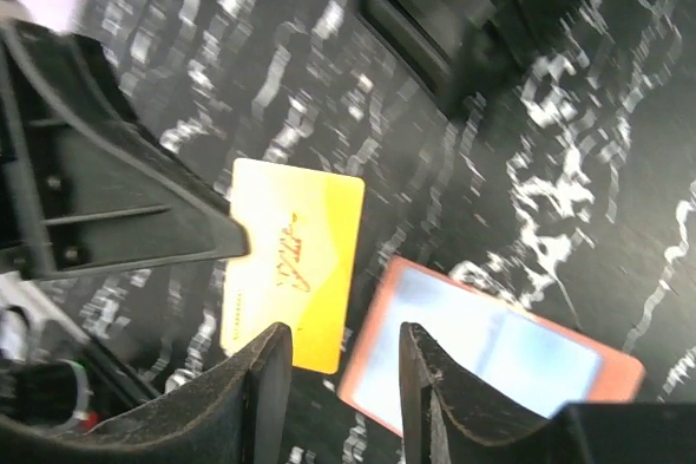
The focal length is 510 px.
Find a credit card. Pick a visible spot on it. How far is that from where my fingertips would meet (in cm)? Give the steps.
Where the fingertips would meet: pixel (341, 334), depth: about 14.9 cm
Credit card: pixel (296, 206), depth: about 20.0 cm
Forward = object depth - fingertip depth = 20.0 - 14.9 = 5.1 cm
Right of the fingertips: about -2.0 cm
Down from the fingertips: about -4.4 cm
Total distance = sqrt(forward^2 + right^2 + down^2) = sqrt(5.1^2 + (-2.0)^2 + (-4.4)^2) = 7.0 cm
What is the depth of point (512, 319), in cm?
28.8
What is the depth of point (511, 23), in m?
0.261
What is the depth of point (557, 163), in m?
0.296
